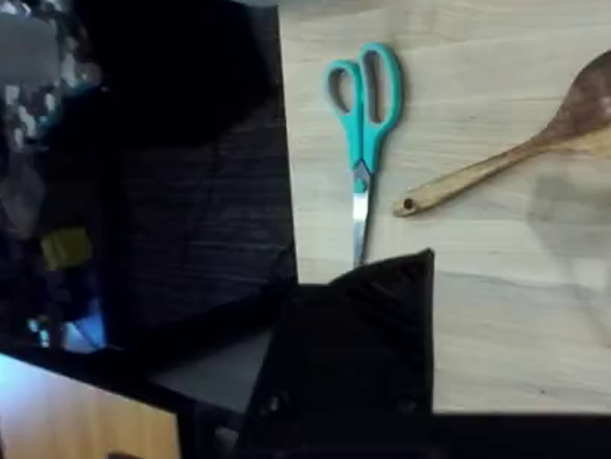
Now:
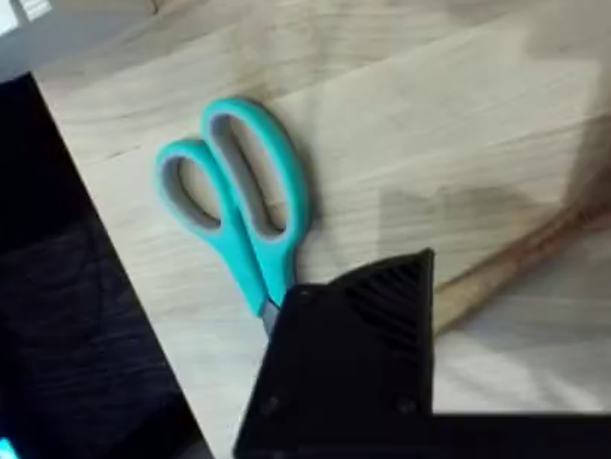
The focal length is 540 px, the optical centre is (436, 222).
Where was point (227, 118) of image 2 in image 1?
[374, 53]
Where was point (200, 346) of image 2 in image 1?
[313, 185]
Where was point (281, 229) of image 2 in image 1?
[381, 121]
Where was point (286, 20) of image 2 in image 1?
[420, 10]
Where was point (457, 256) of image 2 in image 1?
[467, 156]
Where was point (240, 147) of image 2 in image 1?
[374, 72]
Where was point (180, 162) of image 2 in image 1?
[340, 72]
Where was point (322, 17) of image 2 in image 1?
[438, 13]
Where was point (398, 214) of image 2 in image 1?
[444, 127]
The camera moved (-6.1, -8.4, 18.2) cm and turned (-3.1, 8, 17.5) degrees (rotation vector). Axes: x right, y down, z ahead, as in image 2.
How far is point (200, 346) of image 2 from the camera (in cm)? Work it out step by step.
Match in image 1: (313, 185)
Lens distortion: small
Corrected for the turn = (313, 185) rotated by (3.1, -8, -17.5) degrees = (221, 206)
Disparity in y = 206 - 346 = -140 px
Pixels from centre = 206 - 222 = -16 px
Depth = (focal length · move down - pixels from centre · move ahead) / disparity = (540 · (-8.4) - (-16) · 18.2) / (-140) = (-4536 - (-291.2)) / (-140) = -4244.8 / (-140) = 30.3 cm
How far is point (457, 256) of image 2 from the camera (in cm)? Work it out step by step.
Match in image 1: (467, 156)
Lens distortion: small
Corrected for the turn = (467, 156) rotated by (3.1, -8, -17.5) degrees = (366, 131)
Disparity in y = 131 - 256 = -125 px
Pixels from centre = 131 - 222 = -91 px
Depth = (focal length · move down - pixels from centre · move ahead) / disparity = (540 · (-8.4) - (-91) · 18.2) / (-125) = (-4536 - (-1656.2)) / (-125) = -2879.8 / (-125) = 23.0 cm
